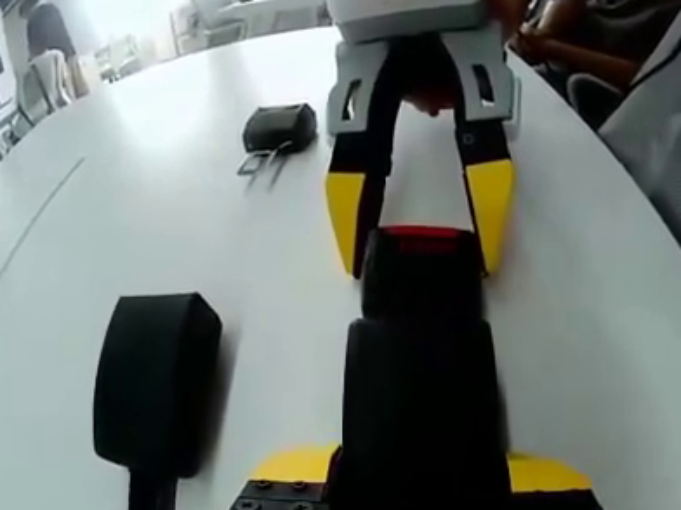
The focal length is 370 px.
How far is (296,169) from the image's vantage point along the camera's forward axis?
0.25 metres

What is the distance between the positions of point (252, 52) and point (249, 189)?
42.4cm

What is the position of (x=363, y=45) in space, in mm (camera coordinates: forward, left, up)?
(185, -8, 119)

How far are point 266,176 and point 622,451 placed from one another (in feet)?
0.83

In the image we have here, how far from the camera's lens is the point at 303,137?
262 millimetres

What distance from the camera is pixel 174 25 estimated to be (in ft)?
10.71

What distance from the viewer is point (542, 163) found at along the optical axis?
225 mm

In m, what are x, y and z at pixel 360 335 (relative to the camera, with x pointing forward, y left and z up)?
(0.123, -0.006, -0.027)

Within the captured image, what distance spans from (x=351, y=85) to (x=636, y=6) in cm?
79.2

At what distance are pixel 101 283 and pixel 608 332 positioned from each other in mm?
284

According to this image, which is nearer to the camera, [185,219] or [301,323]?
[301,323]

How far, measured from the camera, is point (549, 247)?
17.2cm

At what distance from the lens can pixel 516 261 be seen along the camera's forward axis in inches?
6.62

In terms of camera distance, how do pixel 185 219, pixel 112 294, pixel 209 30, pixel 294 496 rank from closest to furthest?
1. pixel 294 496
2. pixel 112 294
3. pixel 185 219
4. pixel 209 30

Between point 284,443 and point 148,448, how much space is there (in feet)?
0.17

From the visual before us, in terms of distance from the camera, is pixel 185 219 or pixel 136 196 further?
pixel 136 196

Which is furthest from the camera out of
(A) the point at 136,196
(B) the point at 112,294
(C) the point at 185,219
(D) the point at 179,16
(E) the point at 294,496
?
(D) the point at 179,16

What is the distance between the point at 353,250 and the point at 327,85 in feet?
0.85

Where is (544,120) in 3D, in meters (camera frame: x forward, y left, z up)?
(0.271, -0.173, 0.123)

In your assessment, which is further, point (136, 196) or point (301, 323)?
point (136, 196)

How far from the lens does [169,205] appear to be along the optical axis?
242 millimetres

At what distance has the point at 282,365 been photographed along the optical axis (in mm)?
148

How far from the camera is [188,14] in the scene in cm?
316.9
